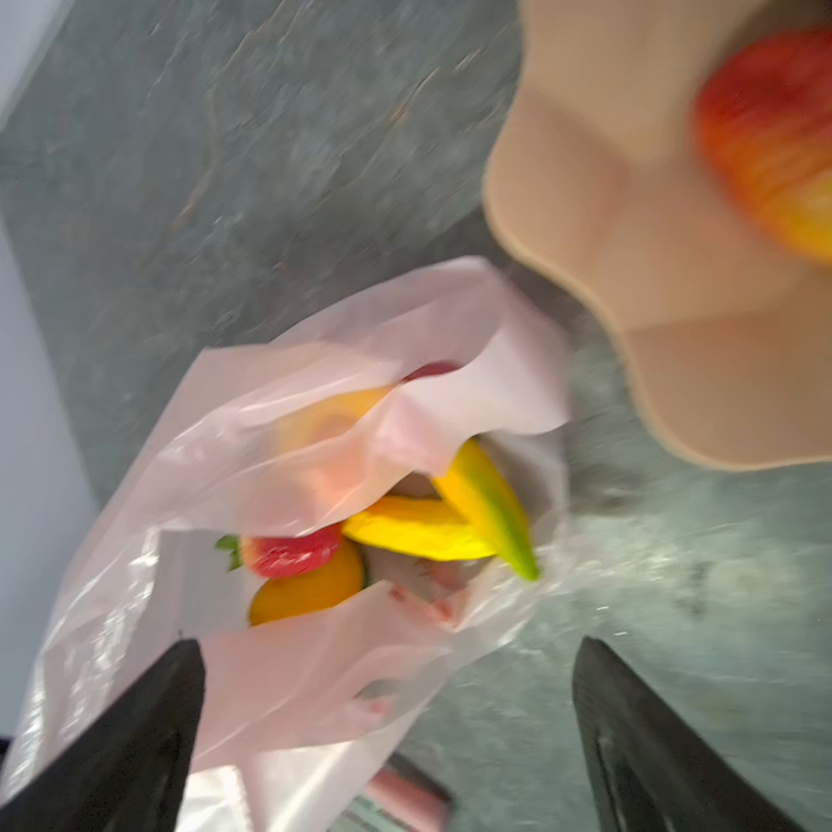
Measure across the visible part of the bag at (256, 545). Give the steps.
Physical size ≈ 19.9 cm
Opposite edges: (144, 446), (430, 699)
Size in pixels = √((430 - 144)² + (699 - 446)²) = 382 px
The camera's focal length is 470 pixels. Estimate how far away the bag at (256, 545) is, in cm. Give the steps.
Distance from the camera = focal length · physical size / size in pixels = 470 · 19.9 / 382 = 24.5 cm
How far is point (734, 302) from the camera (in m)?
0.161
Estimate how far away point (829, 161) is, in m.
0.127
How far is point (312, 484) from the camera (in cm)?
22.9
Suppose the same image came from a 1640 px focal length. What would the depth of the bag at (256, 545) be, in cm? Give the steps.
Distance from the camera = focal length · physical size / size in pixels = 1640 · 19.9 / 382 = 85.4 cm
